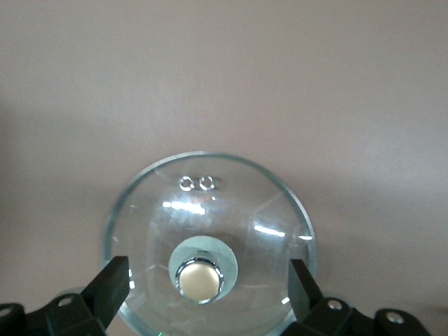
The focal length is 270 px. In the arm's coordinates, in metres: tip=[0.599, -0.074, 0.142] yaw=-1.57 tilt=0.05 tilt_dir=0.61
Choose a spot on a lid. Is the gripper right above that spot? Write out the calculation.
Lid: at (208, 227)
Where the gripper would land: (221, 220)
Offset right in the picture ≈ -0.014 m
Offset up in the picture ≈ -0.009 m
Picture right, in the arm's axes = (cos(yaw), sin(yaw)) = (cos(-1.57), sin(-1.57)) = (0.001, -1.000)
Picture up, in the arm's axes = (-sin(yaw), cos(yaw)) = (1.000, 0.001)
Move = offset right × picture right + offset up × picture up = -0.014 × (0.001, -1.000) + (-0.009) × (1.000, 0.001) = (-0.009, 0.014) m
Goal = tip + move = (0.599, -0.074) + (-0.009, 0.014) = (0.590, -0.060) m
Distance to move = √((-0.009)² + 0.014²) = 0.017 m
Lined up (within 0.02 m)? 0.017 < 0.02, so yes
